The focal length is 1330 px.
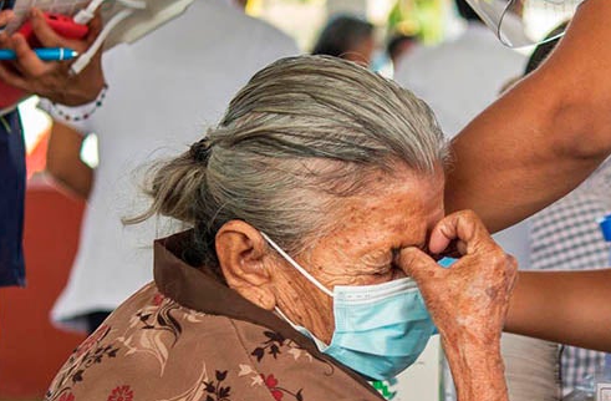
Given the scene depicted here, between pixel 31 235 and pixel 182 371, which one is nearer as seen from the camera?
pixel 182 371

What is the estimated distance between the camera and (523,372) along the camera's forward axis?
235cm

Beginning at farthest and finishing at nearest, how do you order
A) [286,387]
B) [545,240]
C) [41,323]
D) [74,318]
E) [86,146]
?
[41,323] > [86,146] > [74,318] > [545,240] > [286,387]

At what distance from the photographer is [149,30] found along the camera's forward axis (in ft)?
8.28

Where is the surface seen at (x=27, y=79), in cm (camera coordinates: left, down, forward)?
(46, -20, 227)

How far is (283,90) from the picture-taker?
150cm

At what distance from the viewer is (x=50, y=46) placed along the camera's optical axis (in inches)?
90.6

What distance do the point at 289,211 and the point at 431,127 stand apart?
20cm

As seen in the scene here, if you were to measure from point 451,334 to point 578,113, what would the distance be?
0.28 metres

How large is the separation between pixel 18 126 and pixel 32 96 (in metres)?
0.10

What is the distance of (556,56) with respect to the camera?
145 centimetres

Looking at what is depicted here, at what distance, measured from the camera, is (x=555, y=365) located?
2.41m

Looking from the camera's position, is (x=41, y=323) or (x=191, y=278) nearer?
(x=191, y=278)

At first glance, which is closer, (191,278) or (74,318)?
(191,278)

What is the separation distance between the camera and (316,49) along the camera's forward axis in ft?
21.4

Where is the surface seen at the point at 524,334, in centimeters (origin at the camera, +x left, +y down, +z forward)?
(-30, 18, 181)

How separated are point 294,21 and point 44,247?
15784mm

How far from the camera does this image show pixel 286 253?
1.49 meters

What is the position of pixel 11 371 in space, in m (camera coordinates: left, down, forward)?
(1.42, 0.83, 6.54)

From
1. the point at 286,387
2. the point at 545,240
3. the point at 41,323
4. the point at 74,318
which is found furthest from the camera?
the point at 41,323

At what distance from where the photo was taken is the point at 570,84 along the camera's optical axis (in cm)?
142

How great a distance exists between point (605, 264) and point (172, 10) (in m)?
1.13

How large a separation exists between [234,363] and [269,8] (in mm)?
20294
